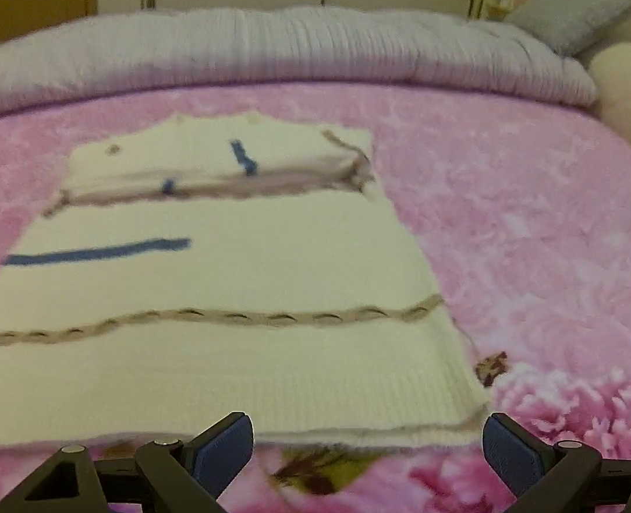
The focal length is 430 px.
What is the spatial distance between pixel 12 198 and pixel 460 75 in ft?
3.218

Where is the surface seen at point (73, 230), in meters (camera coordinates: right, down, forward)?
(-0.272, -0.038, 0.433)

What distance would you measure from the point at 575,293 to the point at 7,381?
53.3 centimetres

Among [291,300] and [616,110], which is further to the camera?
[616,110]

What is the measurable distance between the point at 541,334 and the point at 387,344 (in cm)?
14.6

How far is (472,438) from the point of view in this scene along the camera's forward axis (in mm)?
251

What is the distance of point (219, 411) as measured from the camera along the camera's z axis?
262 mm

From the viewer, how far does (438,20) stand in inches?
43.45

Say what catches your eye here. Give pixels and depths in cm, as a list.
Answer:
- grey quilt [252,49]: 90.6 cm
- grey pillow [578,14]: 96.3 cm

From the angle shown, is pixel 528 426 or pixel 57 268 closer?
pixel 528 426

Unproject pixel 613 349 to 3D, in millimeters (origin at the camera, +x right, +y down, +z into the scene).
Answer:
(273, 77, 325)

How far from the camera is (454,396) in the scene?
0.891 feet

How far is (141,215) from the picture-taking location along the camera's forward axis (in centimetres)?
46.1

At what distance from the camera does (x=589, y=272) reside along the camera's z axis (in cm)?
42.6

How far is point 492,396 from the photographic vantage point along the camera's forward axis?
0.285 metres

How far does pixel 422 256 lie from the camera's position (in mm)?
397

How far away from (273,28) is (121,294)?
848mm
